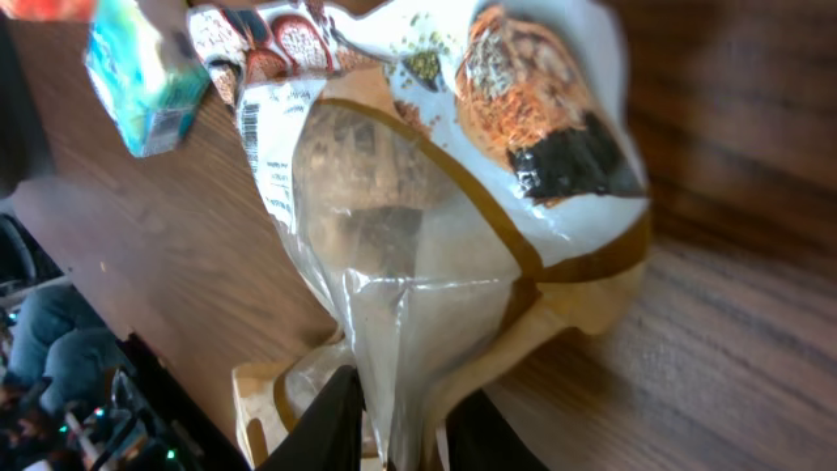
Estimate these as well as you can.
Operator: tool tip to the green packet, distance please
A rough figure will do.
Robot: The fingertips are 16 cm from the green packet.
